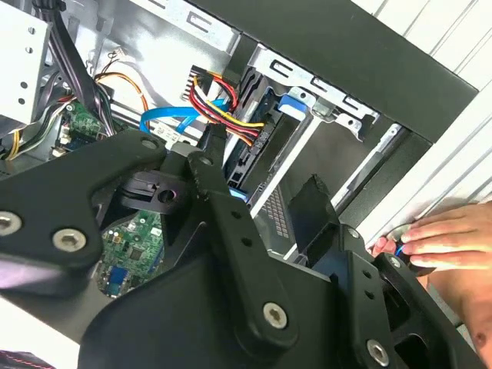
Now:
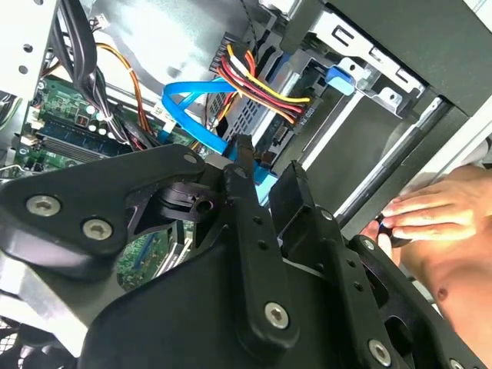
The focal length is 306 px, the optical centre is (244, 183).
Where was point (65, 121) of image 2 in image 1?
[89, 137]
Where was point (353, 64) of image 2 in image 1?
[303, 93]
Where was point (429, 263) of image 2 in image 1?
[468, 300]
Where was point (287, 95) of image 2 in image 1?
[248, 121]
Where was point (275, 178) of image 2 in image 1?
[242, 196]
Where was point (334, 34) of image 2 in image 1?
[273, 67]
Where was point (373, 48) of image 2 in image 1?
[315, 78]
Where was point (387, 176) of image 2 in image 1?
[351, 199]
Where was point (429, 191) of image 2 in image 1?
[452, 218]
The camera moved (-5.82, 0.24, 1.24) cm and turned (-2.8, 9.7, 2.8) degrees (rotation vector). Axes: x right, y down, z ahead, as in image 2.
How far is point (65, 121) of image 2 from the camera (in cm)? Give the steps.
In image 1: (89, 137)
Lens distortion: small
Without the rotation = (89, 137) rotated by (2.8, -9.7, -2.8) degrees = (12, 125)
Parallax in x = 12 - 65 = -53 px
Pixels from centre = 12 - 244 = -232 px
Depth = (focal length * move right - pixels from centre * move ahead) / parallax = (306 * (-5.82) - (-232) * 1.24) / (-53) = (-1780.92 - (-287.68)) / (-53) = -1493.24 / (-53) = 28.2 cm
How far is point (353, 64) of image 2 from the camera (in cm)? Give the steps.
In image 1: (303, 93)
Lens distortion: small
Without the rotation = (303, 93) rotated by (2.8, -9.7, -2.8) degrees = (246, 77)
Parallax in x = 246 - 353 = -107 px
Pixels from centre = 246 - 244 = 2 px
Depth = (focal length * move right - pixels from centre * move ahead) / parallax = (306 * (-5.82) - 2 * 1.24) / (-107) = (-1780.92 - 2.48) / (-107) = -1783.4 / (-107) = 16.7 cm
